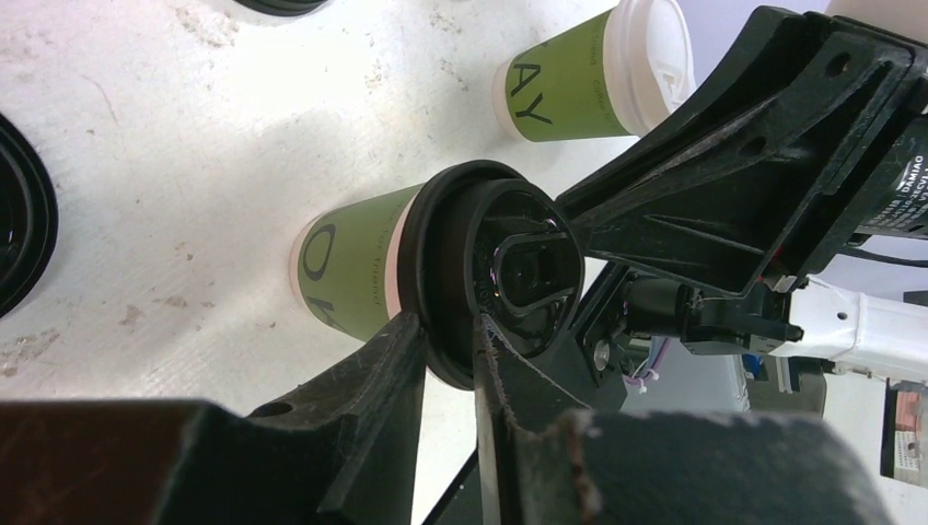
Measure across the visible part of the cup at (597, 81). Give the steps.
True span ≈ 7.7 cm
Opposite edges: (570, 28), (626, 135)
Apparent span = √((626 - 570)² + (135 - 28)²) = 121 px
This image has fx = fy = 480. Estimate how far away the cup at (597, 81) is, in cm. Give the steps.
Distance from the camera = focal length · true span / apparent span = 480 · 7.7 / 121 = 30.5 cm
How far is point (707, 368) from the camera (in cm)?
73.9
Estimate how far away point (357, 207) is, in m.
0.217
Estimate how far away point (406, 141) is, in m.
0.293
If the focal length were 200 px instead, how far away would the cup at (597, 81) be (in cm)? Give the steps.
Distance from the camera = focal length · true span / apparent span = 200 · 7.7 / 121 = 12.7 cm
